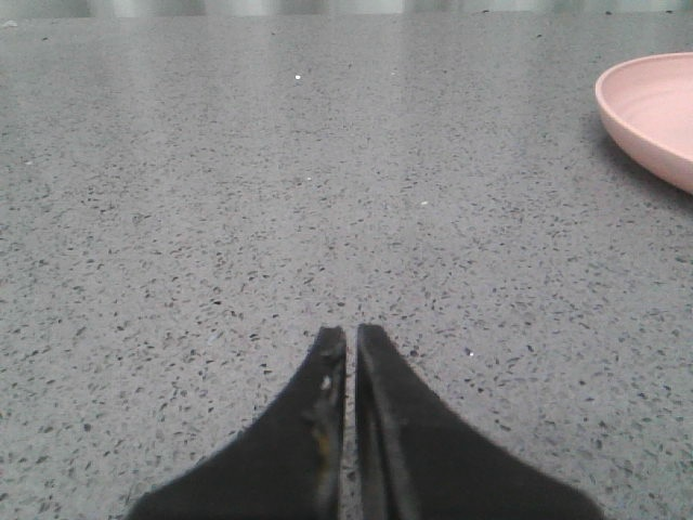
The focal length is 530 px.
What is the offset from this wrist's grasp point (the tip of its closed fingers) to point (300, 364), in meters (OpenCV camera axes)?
(-0.015, 0.008, 0.058)

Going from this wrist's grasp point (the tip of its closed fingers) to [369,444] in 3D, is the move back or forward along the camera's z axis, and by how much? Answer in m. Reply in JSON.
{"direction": "back", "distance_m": 0.031}

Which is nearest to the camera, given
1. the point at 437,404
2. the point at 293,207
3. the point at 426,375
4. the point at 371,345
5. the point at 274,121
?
the point at 437,404

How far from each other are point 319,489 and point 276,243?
179 mm

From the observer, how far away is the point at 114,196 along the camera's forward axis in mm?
267

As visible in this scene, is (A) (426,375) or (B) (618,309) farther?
(B) (618,309)

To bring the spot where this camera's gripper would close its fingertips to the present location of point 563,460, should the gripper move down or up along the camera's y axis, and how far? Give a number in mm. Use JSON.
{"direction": "down", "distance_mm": 27}

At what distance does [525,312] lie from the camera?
7.54 inches

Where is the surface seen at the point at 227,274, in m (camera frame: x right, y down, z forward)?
(-0.048, 0.015, 0.214)

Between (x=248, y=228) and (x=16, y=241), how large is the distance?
10.1 centimetres

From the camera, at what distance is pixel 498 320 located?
0.189m

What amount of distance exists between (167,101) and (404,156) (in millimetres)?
185

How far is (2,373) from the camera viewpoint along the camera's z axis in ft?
0.571

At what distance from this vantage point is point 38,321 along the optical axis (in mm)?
194

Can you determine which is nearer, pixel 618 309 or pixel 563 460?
pixel 563 460

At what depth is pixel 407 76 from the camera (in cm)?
41.0

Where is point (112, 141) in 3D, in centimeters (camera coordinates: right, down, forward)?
(-14.1, -5.8, 32.3)

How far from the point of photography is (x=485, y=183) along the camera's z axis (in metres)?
0.269

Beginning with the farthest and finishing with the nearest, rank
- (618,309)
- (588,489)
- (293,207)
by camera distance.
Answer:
(293,207)
(618,309)
(588,489)

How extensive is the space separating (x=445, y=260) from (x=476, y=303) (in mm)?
27

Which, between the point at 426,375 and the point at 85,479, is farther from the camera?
the point at 426,375

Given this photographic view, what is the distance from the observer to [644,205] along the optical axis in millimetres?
248

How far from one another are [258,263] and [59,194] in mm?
124

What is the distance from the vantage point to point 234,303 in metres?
0.199

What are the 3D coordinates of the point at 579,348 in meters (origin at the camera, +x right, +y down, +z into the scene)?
(0.076, 0.036, 0.177)

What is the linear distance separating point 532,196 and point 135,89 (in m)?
0.298

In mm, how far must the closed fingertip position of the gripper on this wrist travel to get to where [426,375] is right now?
60
